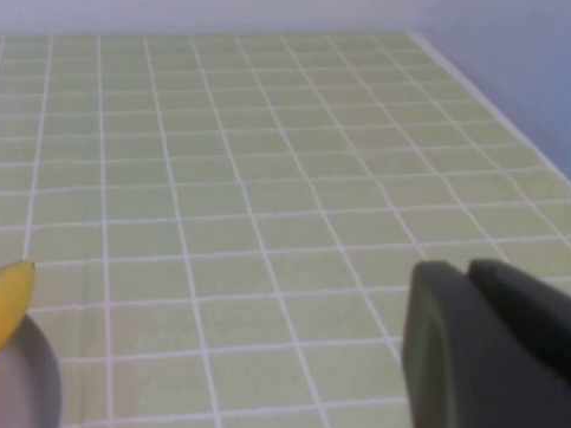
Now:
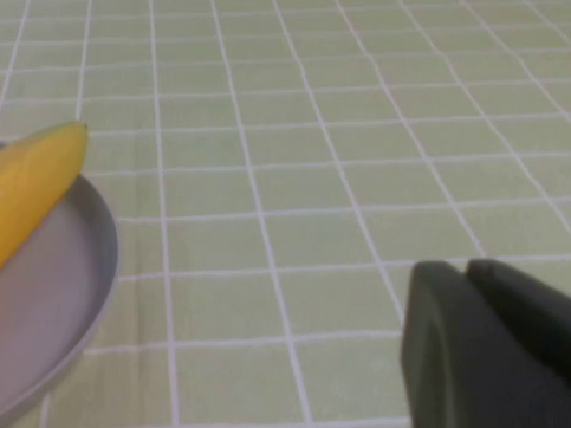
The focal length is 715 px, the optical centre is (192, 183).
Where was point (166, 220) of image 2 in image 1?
[111, 360]
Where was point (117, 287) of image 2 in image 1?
out of view
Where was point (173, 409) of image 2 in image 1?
out of view
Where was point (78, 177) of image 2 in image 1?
[24, 318]
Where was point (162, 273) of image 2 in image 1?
[106, 421]
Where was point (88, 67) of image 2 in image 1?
[37, 192]
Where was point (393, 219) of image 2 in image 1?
[330, 354]
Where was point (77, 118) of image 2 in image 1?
[25, 252]
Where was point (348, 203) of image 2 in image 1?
[288, 338]
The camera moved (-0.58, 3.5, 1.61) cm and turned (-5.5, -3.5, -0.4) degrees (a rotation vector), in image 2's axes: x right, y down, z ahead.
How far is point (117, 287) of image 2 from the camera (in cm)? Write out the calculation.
Same point in image 1: out of view, so can't triangulate
Depth ≈ 32.0 cm
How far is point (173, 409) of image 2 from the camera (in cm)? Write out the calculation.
Same point in image 1: out of view, so can't triangulate
Depth ≈ 27.0 cm
